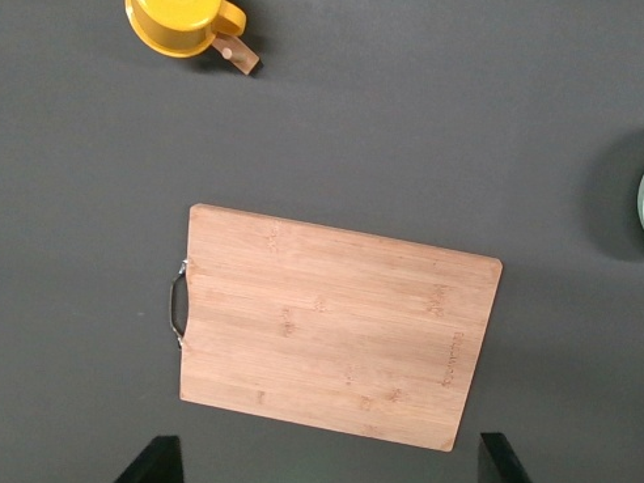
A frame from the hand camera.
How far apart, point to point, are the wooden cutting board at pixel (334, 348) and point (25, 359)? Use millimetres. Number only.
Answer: 383
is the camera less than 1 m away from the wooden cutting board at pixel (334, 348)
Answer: yes
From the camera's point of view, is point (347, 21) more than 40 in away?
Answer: no
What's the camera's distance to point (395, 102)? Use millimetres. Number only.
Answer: 500
